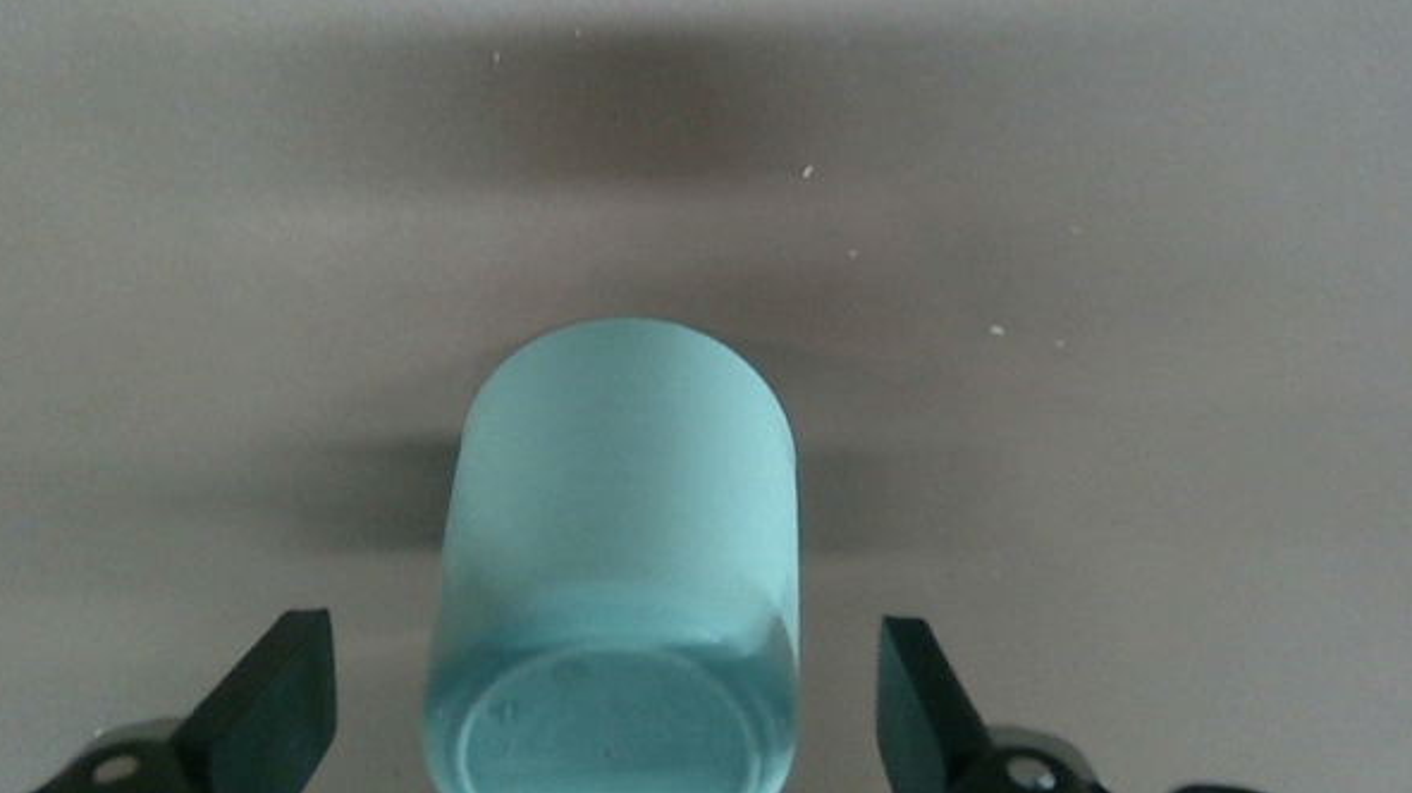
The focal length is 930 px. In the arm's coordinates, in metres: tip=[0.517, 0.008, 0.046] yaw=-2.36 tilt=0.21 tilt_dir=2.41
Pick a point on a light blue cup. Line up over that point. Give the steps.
Light blue cup: pixel (615, 669)
Where the gripper would land: (616, 638)
Offset right in the picture ≈ 0.001 m
Offset up in the picture ≈ 0.021 m, after correcting for the viewing angle (in raw pixels, the point is below the landing spot)
Picture right, in the arm's axes = (cos(yaw), sin(yaw)) = (cos(-2.36), sin(-2.36)) = (-0.710, -0.704)
Picture up, in the arm's axes = (-sin(yaw), cos(yaw)) = (0.704, -0.710)
Move = offset right × picture right + offset up × picture up = 0.001 × (-0.710, -0.704) + 0.021 × (0.704, -0.710) = (0.014, -0.016) m
New position = tip + move = (0.517, 0.008) + (0.014, -0.016) = (0.531, -0.008) m
Distance to move = √(0.014² + (-0.016)²) = 0.021 m
Already lined up (within 0.02 m)? 0.021 ≥ 0.02, so no
